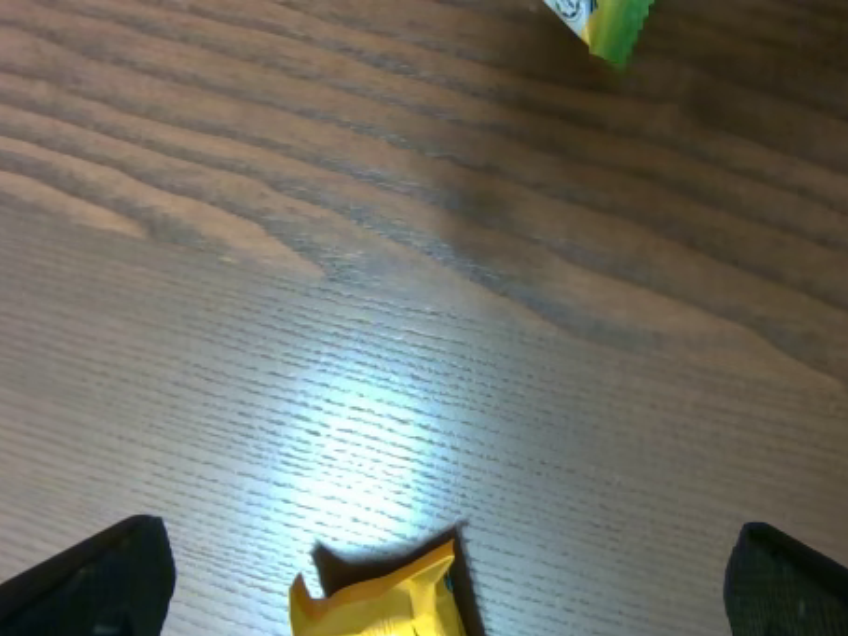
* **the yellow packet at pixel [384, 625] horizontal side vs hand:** left
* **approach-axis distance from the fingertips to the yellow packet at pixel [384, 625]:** 5 centimeters
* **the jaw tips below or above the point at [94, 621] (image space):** above
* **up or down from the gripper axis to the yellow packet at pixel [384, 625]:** down
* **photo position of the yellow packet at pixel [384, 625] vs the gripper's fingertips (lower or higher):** lower
